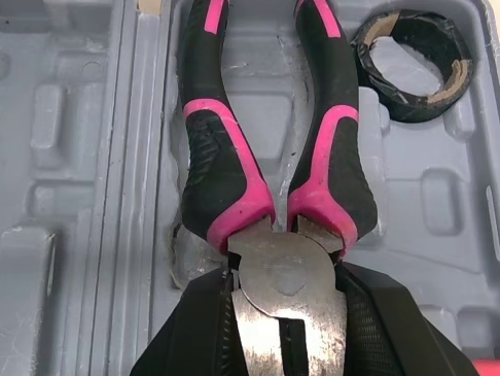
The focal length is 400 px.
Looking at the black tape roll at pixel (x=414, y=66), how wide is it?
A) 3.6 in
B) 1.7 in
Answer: B
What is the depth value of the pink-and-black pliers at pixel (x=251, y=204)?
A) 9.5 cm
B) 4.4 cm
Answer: A
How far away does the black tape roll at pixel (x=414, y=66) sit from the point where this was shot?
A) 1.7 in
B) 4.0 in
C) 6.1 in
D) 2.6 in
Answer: C
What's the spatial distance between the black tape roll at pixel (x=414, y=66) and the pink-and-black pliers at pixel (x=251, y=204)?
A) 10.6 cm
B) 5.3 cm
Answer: A
